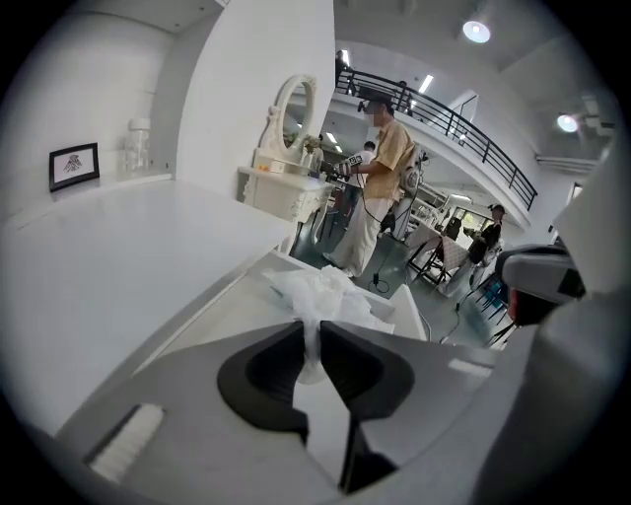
> In terms of distance from the camera, does the spot at pixel (x=315, y=234) exceed the spot at pixel (x=258, y=276)?
Yes.
> In terms of distance from the camera, does the spot at pixel (x=384, y=306) exceed the spot at pixel (x=230, y=158)?
No.
> In terms of distance from the camera, does the spot at pixel (x=285, y=231) exceed the spot at pixel (x=323, y=176)?
No.
